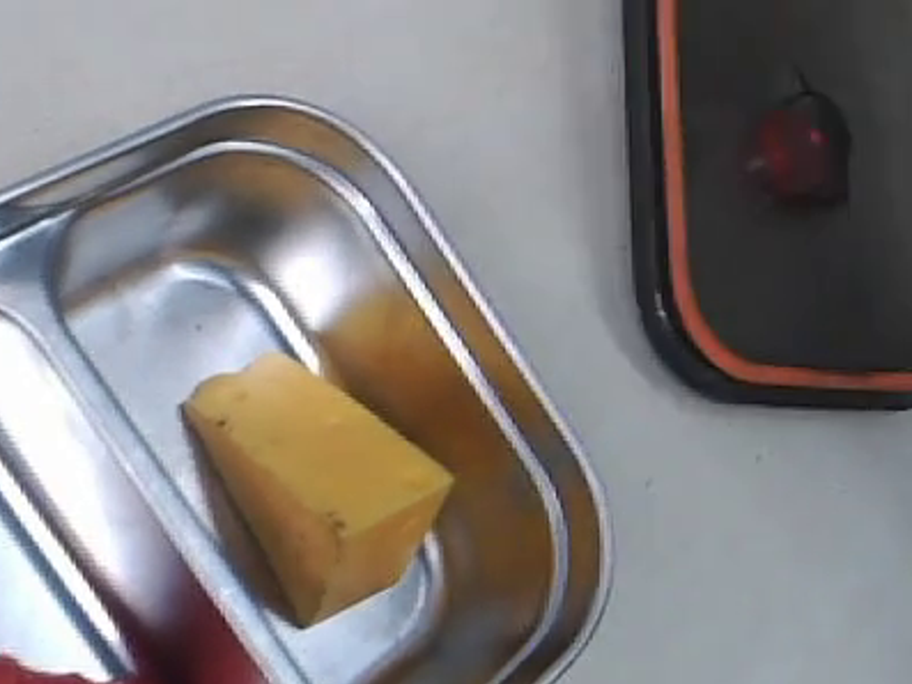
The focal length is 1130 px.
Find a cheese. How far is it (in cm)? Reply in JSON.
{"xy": [336, 494], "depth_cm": 26.7}
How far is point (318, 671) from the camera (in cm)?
29.9
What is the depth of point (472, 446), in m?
0.291
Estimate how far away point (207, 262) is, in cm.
30.4
